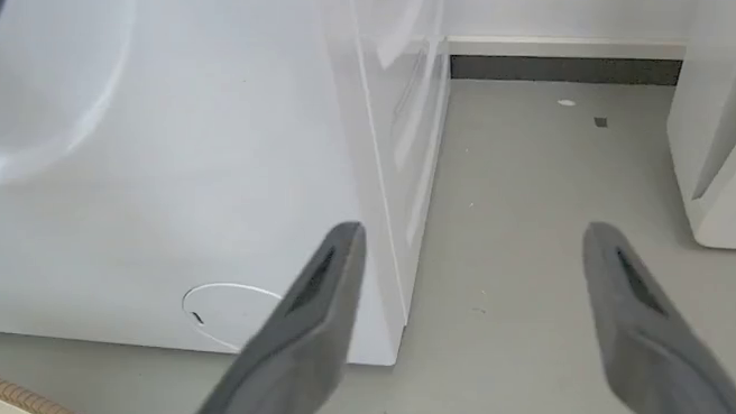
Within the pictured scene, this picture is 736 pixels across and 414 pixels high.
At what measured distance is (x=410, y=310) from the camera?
0.57m

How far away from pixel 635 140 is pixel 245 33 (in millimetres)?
598

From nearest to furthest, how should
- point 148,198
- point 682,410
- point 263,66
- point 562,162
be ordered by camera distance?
1. point 682,410
2. point 263,66
3. point 148,198
4. point 562,162

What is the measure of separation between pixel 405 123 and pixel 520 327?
0.23m

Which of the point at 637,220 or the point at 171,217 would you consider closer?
the point at 171,217

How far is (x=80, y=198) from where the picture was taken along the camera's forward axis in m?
0.40

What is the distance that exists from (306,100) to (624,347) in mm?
241

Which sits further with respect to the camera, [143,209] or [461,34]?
[461,34]

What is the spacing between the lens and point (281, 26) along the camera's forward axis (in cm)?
27.1

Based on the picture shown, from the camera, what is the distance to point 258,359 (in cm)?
8.2

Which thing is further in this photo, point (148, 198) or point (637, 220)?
point (637, 220)

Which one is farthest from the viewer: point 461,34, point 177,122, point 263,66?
point 461,34

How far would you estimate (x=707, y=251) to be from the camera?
1.829 feet

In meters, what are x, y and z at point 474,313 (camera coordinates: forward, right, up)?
(0.555, 0.108, -0.108)

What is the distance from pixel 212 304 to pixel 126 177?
138 millimetres

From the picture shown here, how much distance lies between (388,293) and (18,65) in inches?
11.02

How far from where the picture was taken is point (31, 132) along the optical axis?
39.0cm

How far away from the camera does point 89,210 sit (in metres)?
0.41

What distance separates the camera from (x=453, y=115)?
31.58 inches

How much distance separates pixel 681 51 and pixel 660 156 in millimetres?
181

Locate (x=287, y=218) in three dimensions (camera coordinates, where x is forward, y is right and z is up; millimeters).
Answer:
(370, -50, -7)

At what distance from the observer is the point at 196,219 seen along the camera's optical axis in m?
0.39

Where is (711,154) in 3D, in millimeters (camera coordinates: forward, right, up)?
(500, 338, 53)
